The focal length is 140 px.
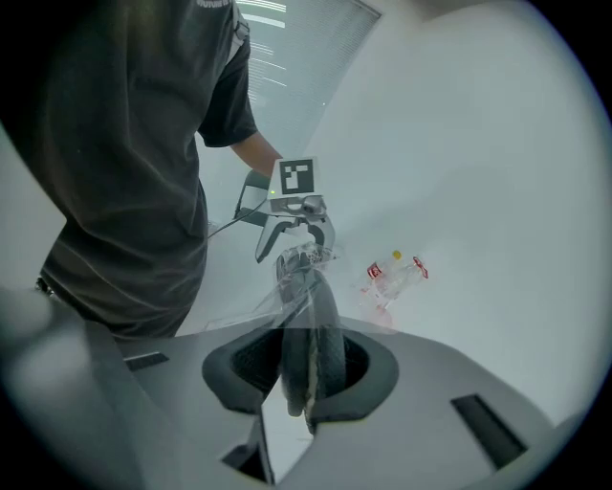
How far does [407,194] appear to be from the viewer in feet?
1.396

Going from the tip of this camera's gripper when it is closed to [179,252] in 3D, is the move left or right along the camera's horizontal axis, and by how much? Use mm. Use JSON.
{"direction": "left", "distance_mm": 166}

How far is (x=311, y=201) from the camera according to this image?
0.713 ft

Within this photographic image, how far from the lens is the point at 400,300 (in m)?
0.385

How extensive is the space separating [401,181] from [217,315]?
27.70 inches

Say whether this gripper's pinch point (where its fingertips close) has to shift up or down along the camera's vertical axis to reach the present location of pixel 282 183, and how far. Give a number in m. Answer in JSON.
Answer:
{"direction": "up", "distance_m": 0.142}

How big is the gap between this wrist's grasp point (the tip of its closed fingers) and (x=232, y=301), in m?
0.300

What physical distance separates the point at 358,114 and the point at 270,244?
923mm

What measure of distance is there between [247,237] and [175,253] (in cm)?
35.9

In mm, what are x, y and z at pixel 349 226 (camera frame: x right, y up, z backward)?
(216, 77, -680)

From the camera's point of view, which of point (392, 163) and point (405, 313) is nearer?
point (405, 313)

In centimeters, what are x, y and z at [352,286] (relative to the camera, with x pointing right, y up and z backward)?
(19.7, -18.4, -57.0)

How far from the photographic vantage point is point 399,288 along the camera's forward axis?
1.280 feet

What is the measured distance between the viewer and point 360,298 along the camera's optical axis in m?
0.443

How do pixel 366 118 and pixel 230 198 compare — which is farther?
pixel 230 198

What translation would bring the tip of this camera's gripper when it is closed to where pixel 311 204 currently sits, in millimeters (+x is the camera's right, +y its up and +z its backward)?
(17, 112, -113)

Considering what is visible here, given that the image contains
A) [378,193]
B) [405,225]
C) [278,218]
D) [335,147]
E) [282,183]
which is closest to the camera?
[282,183]

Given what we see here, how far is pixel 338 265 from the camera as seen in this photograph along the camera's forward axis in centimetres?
64.3

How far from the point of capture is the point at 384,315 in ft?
1.336

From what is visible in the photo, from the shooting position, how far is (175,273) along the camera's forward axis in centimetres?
16.6

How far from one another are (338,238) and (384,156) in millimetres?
441

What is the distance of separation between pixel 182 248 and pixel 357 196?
2.218 feet

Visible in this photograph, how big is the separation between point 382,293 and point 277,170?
0.429 m

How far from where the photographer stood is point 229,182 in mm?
1175

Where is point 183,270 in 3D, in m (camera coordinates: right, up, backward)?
(-0.186, -0.043, -0.181)

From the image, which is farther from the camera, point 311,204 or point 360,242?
point 360,242

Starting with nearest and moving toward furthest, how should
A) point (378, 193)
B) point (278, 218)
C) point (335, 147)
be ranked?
1. point (278, 218)
2. point (378, 193)
3. point (335, 147)
